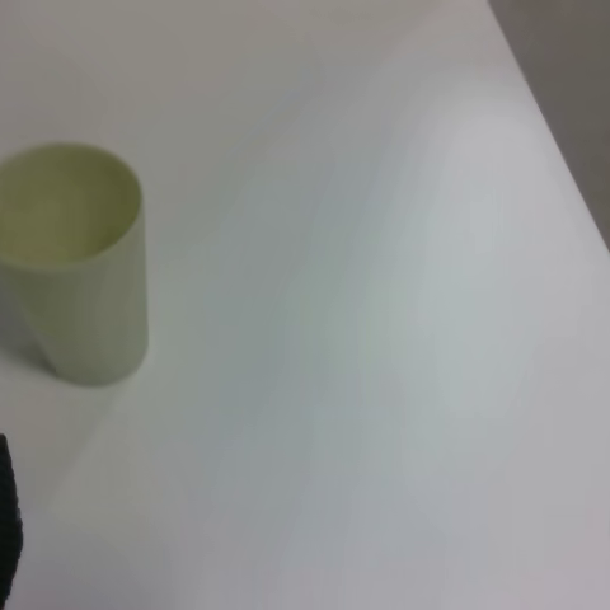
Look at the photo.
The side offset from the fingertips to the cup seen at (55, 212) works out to eleven centimetres to the left.
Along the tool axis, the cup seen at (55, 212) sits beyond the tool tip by twenty-five centimetres.
